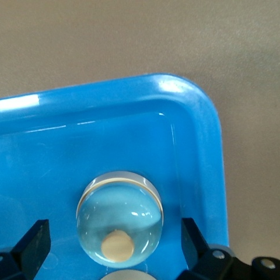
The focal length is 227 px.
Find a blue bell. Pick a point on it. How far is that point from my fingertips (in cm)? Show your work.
Where the fingertips would meet: at (115, 223), depth ≈ 16.4 cm
Blue bell: at (120, 219), depth ≈ 13.9 cm
Forward = object depth − fingertip depth = 13.9 − 16.4 = -2.5 cm
Right of the fingertips ≈ 0.5 cm
Down from the fingertips ≈ -1.2 cm
Straight-line distance = √(forward² + right² + down²) = √((-2.5)² + 0.5² + (-1.2)²) = 2.8 cm
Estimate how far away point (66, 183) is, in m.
0.171
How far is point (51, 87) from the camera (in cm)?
16.0
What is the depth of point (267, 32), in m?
0.149
